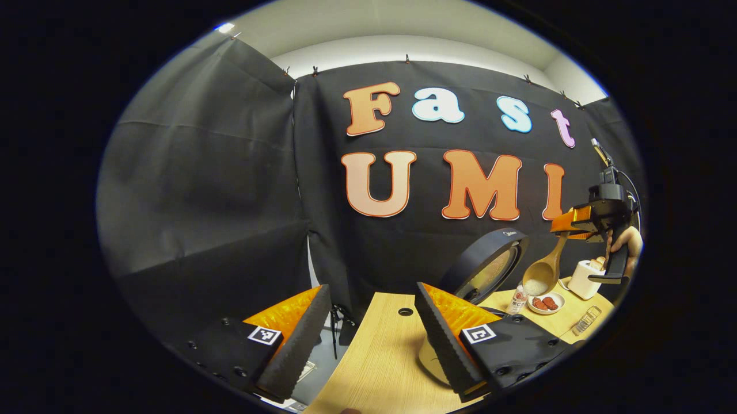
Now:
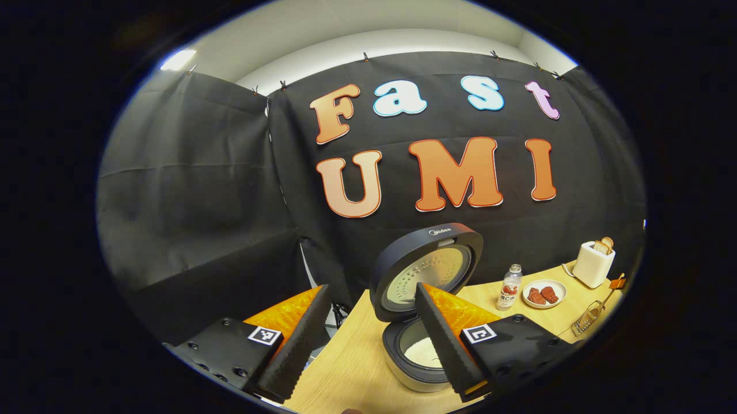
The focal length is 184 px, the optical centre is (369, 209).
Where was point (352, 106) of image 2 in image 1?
[390, 104]
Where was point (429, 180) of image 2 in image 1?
[458, 189]
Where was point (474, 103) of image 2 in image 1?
[506, 123]
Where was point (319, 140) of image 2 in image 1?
[349, 131]
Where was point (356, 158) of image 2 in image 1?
[388, 156]
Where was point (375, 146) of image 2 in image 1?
[409, 148]
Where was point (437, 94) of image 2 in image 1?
[474, 107]
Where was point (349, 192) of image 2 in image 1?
[373, 190]
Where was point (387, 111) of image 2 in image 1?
[426, 116]
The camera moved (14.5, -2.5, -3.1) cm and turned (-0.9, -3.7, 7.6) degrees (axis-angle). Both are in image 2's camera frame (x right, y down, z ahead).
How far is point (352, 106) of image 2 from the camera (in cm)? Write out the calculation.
Same point in image 1: (390, 104)
Lens distortion: too large to triangulate
Estimated depth ≈ 70.3 cm
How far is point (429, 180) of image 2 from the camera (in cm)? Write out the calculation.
Same point in image 1: (458, 189)
Lens distortion: too large to triangulate
Estimated depth ≈ 65.6 cm
